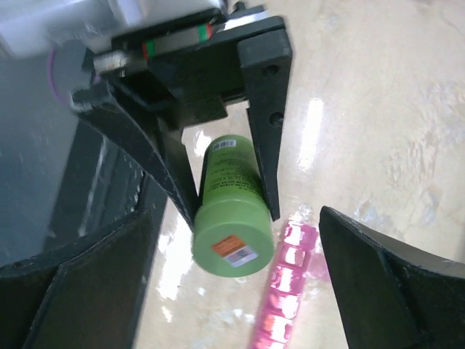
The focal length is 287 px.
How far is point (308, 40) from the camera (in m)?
0.411
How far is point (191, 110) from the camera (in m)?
0.181
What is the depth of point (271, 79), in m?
0.125
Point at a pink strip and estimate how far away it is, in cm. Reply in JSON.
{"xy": [287, 291], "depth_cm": 36.6}
